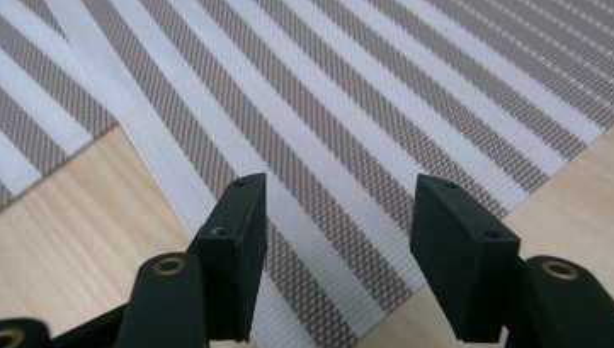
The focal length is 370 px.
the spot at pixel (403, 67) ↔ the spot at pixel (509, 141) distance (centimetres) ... 5.3
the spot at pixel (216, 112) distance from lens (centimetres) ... 15.1
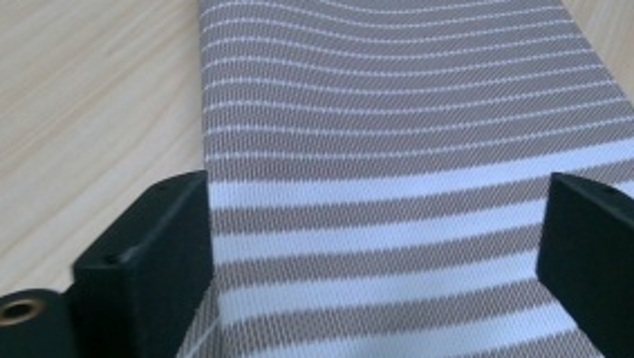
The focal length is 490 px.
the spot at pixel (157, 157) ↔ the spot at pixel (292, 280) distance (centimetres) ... 8.9
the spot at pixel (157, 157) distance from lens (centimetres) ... 23.0
